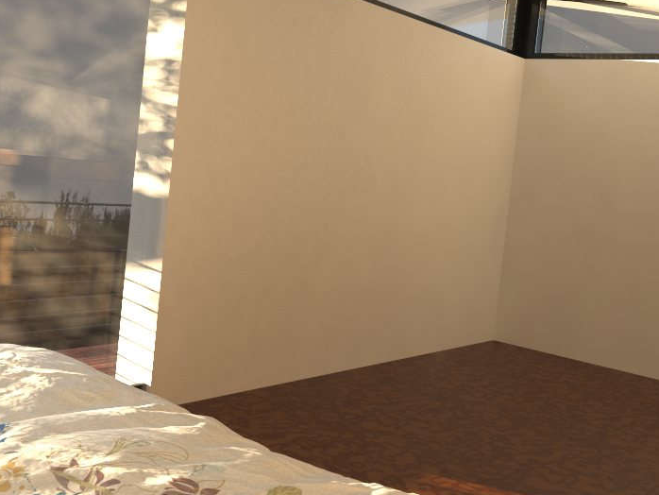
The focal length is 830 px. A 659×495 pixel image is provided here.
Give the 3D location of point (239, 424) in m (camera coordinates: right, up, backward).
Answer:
(-0.37, -0.73, -3.53)

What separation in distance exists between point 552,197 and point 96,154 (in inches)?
131

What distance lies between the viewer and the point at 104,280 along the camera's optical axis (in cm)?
337

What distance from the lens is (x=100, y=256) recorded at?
11.0 feet

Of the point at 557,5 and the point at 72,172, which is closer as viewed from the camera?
the point at 72,172

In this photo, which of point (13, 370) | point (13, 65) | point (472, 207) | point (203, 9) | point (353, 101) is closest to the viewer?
point (13, 370)

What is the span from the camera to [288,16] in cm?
388

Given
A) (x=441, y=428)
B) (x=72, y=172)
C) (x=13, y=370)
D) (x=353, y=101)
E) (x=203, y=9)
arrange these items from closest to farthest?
1. (x=13, y=370)
2. (x=72, y=172)
3. (x=203, y=9)
4. (x=441, y=428)
5. (x=353, y=101)

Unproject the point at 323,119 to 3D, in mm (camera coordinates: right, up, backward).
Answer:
(-30, 644, -4174)

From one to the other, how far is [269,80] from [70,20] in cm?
103

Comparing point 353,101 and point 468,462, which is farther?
point 353,101

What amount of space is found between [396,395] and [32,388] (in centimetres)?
266

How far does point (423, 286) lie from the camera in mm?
5091

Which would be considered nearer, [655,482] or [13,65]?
[13,65]

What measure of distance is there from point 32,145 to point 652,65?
3802 mm

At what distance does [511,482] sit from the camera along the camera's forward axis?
125 inches

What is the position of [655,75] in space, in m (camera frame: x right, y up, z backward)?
(2.05, 1.08, -5.10)

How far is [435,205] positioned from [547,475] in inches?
84.3

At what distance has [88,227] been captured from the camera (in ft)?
10.8

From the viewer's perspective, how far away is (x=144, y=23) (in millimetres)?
3327

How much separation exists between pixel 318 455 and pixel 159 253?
1.07 m

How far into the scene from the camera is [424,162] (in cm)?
491

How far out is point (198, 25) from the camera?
11.4 feet
